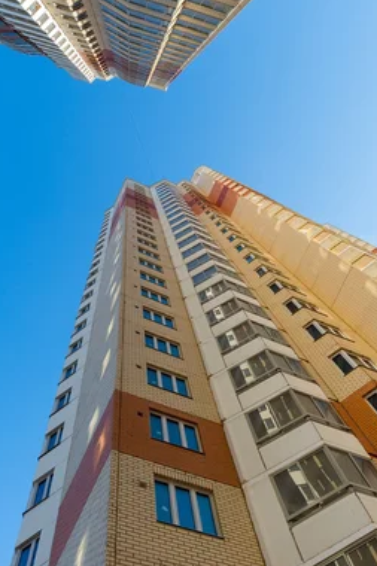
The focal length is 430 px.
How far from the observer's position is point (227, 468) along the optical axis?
13423mm

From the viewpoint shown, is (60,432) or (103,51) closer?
(60,432)

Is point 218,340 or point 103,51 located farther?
point 103,51

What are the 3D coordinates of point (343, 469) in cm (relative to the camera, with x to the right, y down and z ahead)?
(398, 469, 1186)

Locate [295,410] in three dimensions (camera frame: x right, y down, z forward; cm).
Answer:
(332, 383, 1403)

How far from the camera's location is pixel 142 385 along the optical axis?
50.2 feet

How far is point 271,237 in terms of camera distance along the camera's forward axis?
3897 cm

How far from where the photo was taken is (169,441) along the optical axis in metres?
13.5

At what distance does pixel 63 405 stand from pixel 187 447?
9.46 metres

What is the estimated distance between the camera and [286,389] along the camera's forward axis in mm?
14717

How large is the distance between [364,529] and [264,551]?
254cm

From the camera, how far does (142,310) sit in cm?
2114

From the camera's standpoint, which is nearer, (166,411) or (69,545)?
(69,545)

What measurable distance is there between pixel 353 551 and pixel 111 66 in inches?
1972

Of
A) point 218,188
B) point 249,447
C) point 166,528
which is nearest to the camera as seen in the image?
point 166,528

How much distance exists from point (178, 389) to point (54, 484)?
5.27 metres

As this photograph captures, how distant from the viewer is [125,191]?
164 ft

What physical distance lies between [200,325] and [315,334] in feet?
18.4

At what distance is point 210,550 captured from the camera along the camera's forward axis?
10614 millimetres

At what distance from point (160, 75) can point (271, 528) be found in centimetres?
4749

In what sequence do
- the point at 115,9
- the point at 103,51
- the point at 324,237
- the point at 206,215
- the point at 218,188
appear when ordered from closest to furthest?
1. the point at 115,9
2. the point at 324,237
3. the point at 103,51
4. the point at 206,215
5. the point at 218,188

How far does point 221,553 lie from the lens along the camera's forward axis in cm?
1067

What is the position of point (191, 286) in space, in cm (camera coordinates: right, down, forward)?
(19, 10, 2624)
